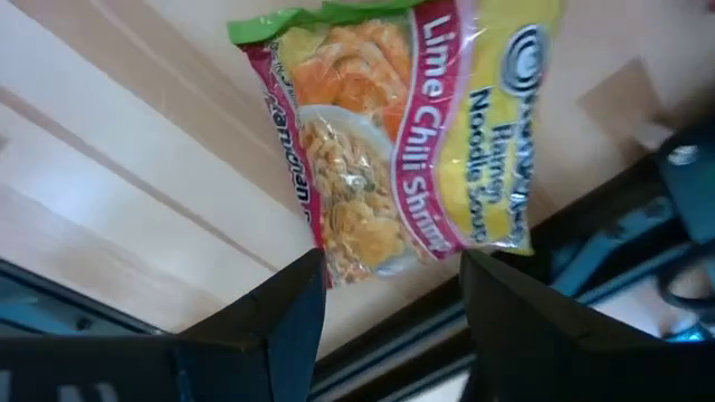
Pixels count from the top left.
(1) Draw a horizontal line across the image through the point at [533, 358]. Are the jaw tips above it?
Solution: yes
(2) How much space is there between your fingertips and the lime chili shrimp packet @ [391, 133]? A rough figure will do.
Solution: 5 centimeters
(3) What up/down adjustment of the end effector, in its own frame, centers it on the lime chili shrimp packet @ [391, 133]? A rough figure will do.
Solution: 3 centimeters up
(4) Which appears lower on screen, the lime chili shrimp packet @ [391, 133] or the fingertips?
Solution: the fingertips
